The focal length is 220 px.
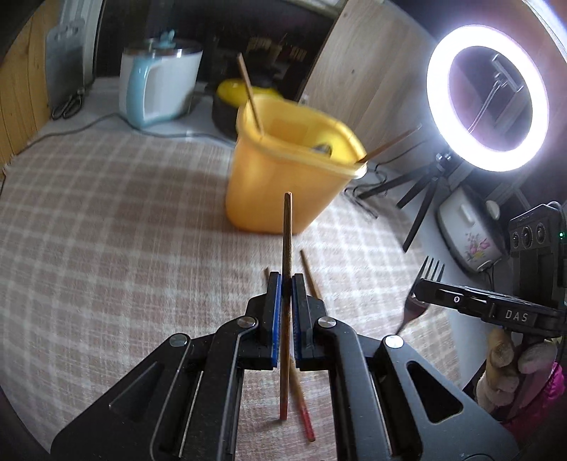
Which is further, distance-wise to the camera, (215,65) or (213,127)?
(215,65)

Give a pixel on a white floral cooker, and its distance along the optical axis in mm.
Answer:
(467, 230), 428 mm

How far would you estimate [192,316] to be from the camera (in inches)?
7.64

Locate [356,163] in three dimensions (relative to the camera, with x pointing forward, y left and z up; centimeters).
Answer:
(21.6, -7.6, 6.4)

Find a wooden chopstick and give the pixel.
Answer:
(286, 240)

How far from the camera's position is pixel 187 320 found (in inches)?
7.45

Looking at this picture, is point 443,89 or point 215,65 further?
point 215,65

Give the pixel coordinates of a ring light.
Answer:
(487,94)

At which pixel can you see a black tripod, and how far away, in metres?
[417, 188], 0.399 metres

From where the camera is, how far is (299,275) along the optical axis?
0.12 metres

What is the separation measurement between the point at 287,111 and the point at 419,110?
48.3cm

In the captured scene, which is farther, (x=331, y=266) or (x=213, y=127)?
(x=213, y=127)

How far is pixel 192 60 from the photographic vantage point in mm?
286

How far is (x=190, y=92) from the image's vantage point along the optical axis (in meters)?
0.35

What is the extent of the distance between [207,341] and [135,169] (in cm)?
30.2

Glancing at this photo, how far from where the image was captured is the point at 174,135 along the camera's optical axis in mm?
338

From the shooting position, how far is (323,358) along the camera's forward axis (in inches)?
2.59

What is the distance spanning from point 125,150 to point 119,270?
211 millimetres

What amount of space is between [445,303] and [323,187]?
0.16 metres

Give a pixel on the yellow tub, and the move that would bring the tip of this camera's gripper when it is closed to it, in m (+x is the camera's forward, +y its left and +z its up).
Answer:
[280,181], offset (0.076, 0.004, 0.076)

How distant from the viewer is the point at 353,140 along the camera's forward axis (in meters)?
0.25

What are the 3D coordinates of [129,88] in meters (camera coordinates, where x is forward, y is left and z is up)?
(0.228, 0.243, 0.214)
